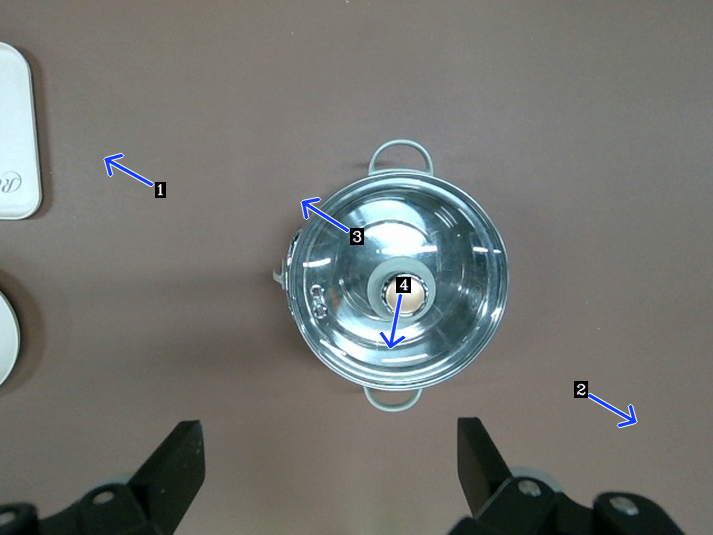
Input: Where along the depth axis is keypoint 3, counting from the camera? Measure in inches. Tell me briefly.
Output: Approximately 23.0 inches.
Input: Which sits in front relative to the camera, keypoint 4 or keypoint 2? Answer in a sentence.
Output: Keypoint 4 sits closer.
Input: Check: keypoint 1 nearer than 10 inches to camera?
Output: no
